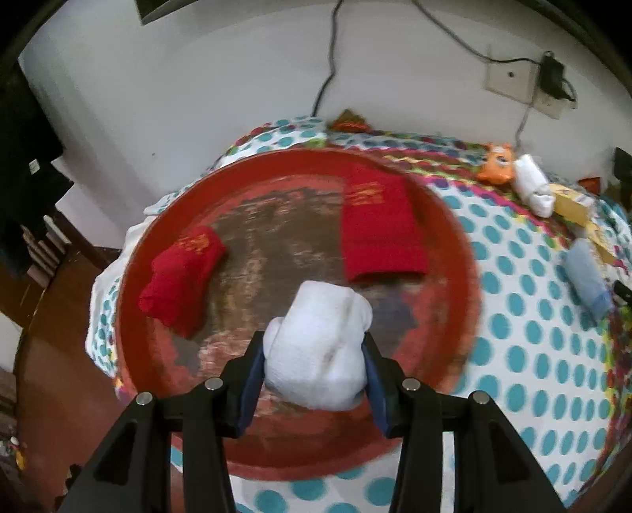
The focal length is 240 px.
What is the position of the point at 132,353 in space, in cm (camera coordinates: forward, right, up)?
(15.7, -15.3, -7.0)

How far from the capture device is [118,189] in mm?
626

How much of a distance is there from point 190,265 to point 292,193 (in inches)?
5.78

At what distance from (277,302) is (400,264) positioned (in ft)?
0.338

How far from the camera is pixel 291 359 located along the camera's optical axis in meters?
0.090

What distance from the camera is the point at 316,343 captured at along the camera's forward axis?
0.300ft

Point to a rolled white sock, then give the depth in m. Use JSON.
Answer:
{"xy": [320, 343], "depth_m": 0.091}

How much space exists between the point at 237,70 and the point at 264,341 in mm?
444

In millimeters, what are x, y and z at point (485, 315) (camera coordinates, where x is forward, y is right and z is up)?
(165, 147, -37)

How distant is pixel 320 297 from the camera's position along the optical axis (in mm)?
105

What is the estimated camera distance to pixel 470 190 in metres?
0.249

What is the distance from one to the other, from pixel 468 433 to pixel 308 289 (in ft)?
0.287

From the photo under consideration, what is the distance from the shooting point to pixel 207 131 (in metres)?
0.419

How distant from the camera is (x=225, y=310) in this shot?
0.201 m

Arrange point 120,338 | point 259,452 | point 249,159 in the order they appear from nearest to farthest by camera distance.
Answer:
1. point 259,452
2. point 120,338
3. point 249,159

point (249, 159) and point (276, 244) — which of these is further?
point (249, 159)

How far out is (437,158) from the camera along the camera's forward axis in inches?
11.46

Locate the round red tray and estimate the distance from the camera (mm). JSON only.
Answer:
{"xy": [166, 221], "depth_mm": 242}

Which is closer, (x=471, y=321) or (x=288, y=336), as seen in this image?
(x=288, y=336)
